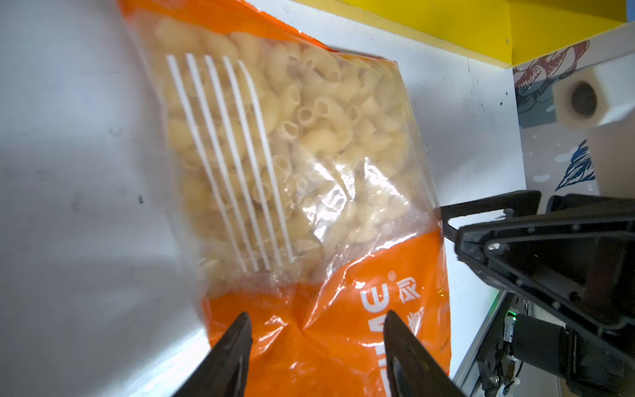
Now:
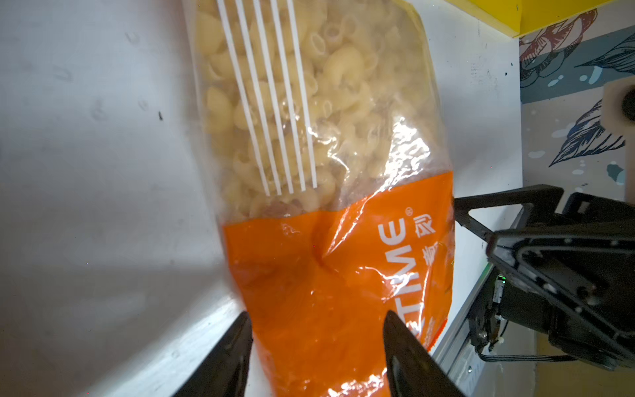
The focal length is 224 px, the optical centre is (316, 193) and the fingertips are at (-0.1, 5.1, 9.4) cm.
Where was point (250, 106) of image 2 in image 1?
[221, 193]
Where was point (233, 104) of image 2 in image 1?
[208, 190]
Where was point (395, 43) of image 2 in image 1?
[371, 112]
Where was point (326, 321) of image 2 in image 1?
[308, 395]
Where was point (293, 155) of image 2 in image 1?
[267, 234]
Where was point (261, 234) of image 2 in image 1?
[239, 307]
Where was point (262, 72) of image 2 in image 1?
[231, 163]
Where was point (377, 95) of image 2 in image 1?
[354, 164]
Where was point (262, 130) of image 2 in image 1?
[234, 214]
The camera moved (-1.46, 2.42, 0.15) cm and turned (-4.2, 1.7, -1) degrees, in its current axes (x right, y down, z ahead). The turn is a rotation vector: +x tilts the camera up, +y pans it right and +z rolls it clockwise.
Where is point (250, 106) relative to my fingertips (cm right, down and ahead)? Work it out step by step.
Match in image 1: (221, 193)
Lens distortion: small, but non-square pixels can throw off triangulation
Estimated depth ≈ 8.7 cm
Right of the camera ≈ -2.6 cm
Down from the camera ≈ -3.2 cm
Offset = (right, down, depth) - fingertips = (-2.6, -3.2, 8.7) - (-0.1, 5.1, 9.4) = (-2.5, -8.3, -0.7) cm
Between the fingers? no
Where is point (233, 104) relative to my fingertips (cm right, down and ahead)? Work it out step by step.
Match in image 1: (208, 190)
Lens distortion: small, but non-square pixels can throw off triangulation
Estimated depth ≈ 8.7 cm
Right of the camera ≈ -3.2 cm
Down from the camera ≈ -3.2 cm
Offset = (right, down, depth) - fingertips = (-3.2, -3.2, 8.7) - (-0.1, 5.1, 9.4) = (-3.1, -8.3, -0.7) cm
Between the fingers? no
